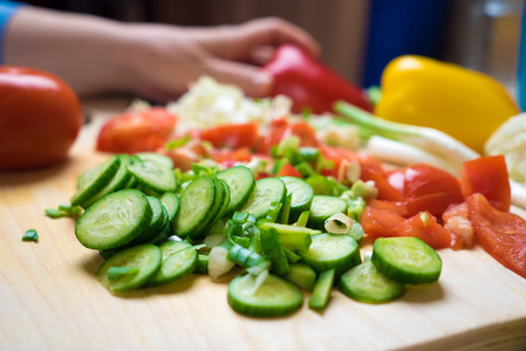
Operator: Farther one, the yellow bell pepper near (444, 98) or the spot at (25, 234)?
Robot: Measured from the camera, the farther of the yellow bell pepper near (444, 98) and the spot at (25, 234) is the yellow bell pepper near (444, 98).
Operator: Farther one, the red bell pepper piece near (311, 82) or the spot at (496, 289)?
Robot: Measured from the camera, the farther of the red bell pepper piece near (311, 82) and the spot at (496, 289) is the red bell pepper piece near (311, 82).
Operator: Farther one, the spot at (33, 273) or the spot at (27, 142)?
Robot: Measured from the camera, the farther of the spot at (33, 273) and the spot at (27, 142) is the spot at (27, 142).
Operator: I need the actual distance from the red bell pepper piece near (311, 82) to the yellow bell pepper near (444, 98), not the on-screen one.
Robot: The direct distance between the red bell pepper piece near (311, 82) and the yellow bell pepper near (444, 98) works out to 123 mm.
